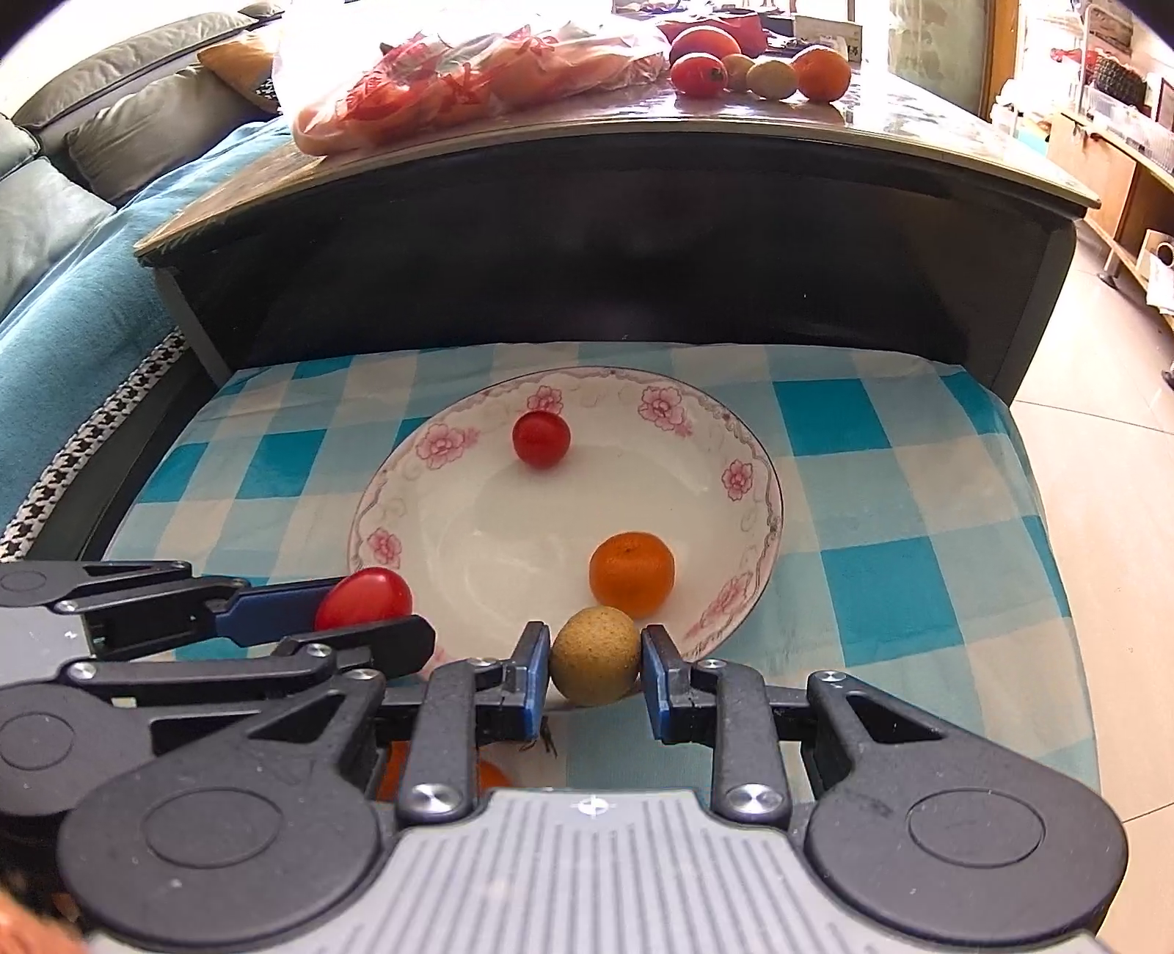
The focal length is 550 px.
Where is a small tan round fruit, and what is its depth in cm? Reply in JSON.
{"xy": [596, 647], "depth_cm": 12.8}
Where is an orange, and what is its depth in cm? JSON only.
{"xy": [633, 568], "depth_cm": 19.8}
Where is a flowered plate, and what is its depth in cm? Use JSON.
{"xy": [491, 541], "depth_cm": 24.7}
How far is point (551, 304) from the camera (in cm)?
31.2
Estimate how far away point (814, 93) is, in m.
0.219
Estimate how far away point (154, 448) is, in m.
0.377
